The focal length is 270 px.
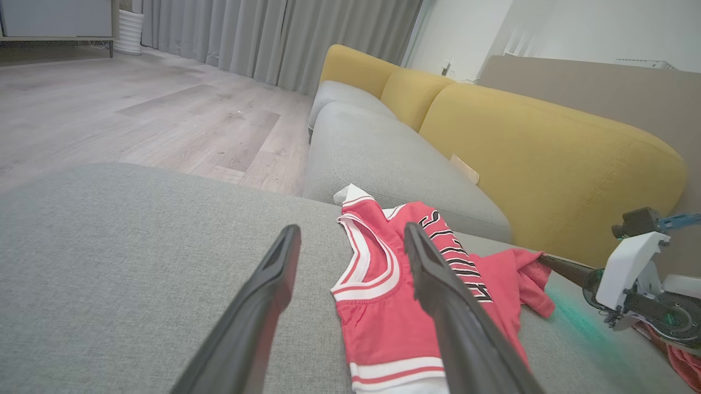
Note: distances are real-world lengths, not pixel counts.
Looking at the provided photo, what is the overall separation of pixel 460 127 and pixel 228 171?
3.489 feet

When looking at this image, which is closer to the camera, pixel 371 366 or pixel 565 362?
pixel 371 366

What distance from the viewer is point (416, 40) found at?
3028mm

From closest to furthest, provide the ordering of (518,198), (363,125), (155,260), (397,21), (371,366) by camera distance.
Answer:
1. (371,366)
2. (155,260)
3. (518,198)
4. (363,125)
5. (397,21)

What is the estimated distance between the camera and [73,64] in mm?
1729

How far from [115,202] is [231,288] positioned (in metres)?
0.18

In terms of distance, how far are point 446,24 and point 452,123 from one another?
5.540ft

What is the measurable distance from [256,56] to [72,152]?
112.69 inches

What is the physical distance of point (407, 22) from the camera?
3211mm

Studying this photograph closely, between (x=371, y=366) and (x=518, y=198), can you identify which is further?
(x=518, y=198)

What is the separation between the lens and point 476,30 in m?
1.86

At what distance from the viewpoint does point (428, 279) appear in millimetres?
77

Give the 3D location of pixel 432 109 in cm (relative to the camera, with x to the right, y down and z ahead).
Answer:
(47.4, -58.4, 155.1)

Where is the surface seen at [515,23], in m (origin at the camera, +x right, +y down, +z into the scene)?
(1.004, -1.139, 1.583)

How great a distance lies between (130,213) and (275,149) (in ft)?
4.40

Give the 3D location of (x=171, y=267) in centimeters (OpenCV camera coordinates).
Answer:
(-15.5, 5.0, 22.8)

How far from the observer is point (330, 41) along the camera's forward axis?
324.6 cm

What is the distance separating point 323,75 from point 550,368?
9.656ft

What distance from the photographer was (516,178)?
2.747 feet

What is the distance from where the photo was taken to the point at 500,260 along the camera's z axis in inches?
13.04

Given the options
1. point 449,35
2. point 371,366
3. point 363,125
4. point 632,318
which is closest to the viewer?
point 371,366

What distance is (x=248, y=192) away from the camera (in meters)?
0.39
